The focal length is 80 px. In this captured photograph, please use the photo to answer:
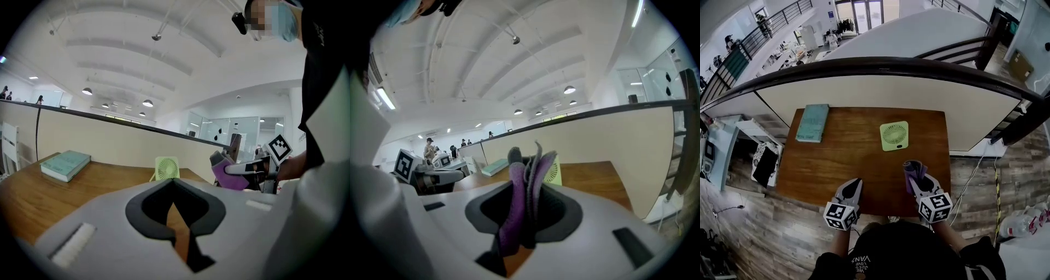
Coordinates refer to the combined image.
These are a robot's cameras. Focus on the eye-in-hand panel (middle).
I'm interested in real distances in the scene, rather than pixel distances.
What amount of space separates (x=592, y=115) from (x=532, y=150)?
0.433m

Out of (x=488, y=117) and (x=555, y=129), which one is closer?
(x=555, y=129)

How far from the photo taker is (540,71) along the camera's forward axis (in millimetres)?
3112

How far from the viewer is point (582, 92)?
14.435 ft

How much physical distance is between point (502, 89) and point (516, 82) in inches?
32.33

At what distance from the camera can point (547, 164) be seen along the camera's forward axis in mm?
93

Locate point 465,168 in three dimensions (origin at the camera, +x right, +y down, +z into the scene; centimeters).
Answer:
(-179.7, 83.1, 205.3)

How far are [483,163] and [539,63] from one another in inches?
156.32

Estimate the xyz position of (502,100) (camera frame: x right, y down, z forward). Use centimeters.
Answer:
(-146.3, -242.5, 463.0)

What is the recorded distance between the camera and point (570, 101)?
5017mm

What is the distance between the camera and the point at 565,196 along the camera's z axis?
61 millimetres

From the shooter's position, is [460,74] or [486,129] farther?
[486,129]

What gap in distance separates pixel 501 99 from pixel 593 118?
524.4 cm

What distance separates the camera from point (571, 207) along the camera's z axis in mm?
46

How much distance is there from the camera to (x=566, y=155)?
0.465 m

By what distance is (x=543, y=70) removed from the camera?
3.049 metres

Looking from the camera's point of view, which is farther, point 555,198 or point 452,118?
point 452,118
